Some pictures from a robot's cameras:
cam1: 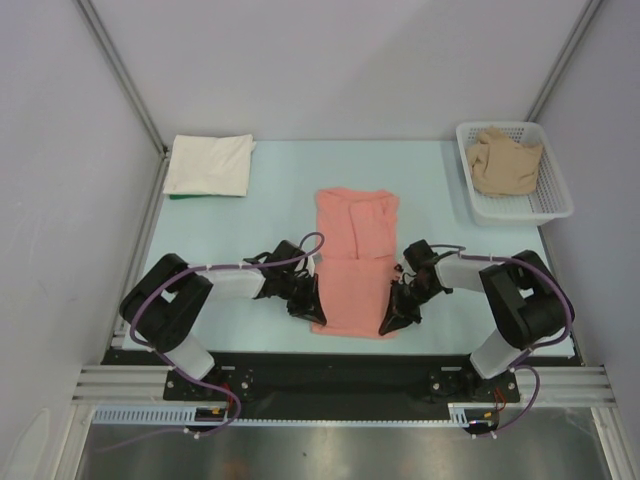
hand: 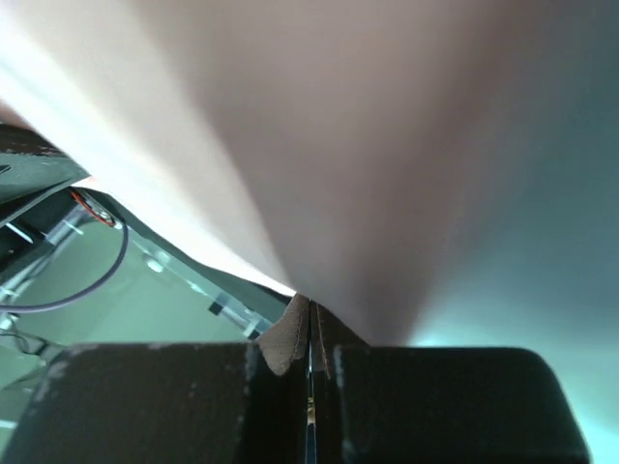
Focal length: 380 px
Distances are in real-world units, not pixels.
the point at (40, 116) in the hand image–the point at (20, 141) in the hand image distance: 16 millimeters
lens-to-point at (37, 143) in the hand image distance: 184 millimeters
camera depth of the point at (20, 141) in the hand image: 179 millimeters
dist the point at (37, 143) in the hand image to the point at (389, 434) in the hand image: 218 millimeters
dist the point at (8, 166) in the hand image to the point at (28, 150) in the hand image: 12 millimeters
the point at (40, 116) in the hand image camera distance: 176 millimeters
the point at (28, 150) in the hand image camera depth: 180 millimeters
